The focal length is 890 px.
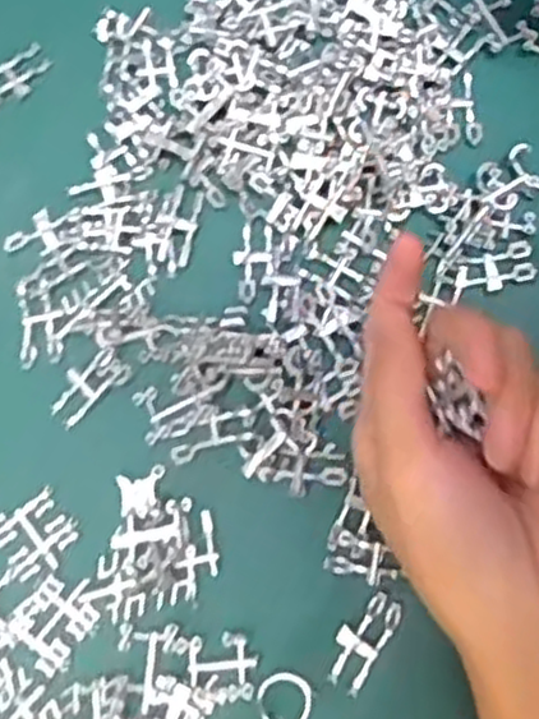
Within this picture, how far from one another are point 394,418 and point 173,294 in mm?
130

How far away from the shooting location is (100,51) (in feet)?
1.258

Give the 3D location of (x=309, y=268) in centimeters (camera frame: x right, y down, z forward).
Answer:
(1.6, -3.7, 35.8)

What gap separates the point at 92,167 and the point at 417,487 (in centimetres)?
20.1

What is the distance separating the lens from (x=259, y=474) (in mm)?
347

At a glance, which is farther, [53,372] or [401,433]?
[53,372]

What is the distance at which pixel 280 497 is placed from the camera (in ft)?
1.135

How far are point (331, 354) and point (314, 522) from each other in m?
0.063

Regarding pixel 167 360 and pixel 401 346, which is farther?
pixel 167 360

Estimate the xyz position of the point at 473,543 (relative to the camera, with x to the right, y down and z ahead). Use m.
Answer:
(0.058, 0.052, 0.255)

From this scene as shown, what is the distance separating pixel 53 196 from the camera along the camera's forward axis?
0.379 meters

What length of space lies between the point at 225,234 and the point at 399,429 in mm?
136

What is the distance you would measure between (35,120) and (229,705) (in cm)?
24.2

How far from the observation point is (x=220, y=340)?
34.6 cm

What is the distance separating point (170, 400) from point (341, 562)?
0.089 m

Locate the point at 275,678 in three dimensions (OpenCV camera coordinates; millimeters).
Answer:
(4, 113, 341)

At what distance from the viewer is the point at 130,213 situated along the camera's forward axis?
37.2 cm

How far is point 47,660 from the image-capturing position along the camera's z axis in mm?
354

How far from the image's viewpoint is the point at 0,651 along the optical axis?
1.167 ft

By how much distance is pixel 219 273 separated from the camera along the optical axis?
1.198 feet
